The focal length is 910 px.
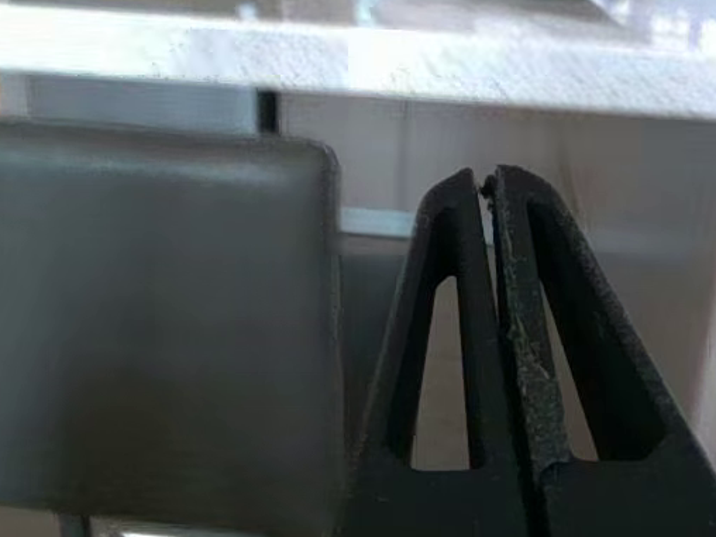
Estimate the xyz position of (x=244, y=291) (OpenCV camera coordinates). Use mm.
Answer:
(-62, 12, 523)

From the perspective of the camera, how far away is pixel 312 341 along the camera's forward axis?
529 mm

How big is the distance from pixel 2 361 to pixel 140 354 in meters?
0.088

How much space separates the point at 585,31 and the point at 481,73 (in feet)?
0.237

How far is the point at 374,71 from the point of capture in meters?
0.512

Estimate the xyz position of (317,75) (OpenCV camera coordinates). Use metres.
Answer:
(-0.021, -0.111, 0.518)

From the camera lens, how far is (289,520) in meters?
0.579

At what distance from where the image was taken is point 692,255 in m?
0.625

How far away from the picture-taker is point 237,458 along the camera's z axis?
567 mm

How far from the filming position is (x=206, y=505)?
23.03 inches

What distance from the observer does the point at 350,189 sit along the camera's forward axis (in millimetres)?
2509

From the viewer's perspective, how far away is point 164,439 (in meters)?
0.570

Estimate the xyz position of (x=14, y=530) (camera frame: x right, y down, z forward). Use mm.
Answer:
(-505, 388, 1409)

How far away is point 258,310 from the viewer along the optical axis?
526 millimetres

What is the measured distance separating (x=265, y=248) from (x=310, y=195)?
1.58 inches

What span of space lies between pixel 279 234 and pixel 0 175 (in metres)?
0.160

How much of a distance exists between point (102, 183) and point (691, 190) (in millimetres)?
403
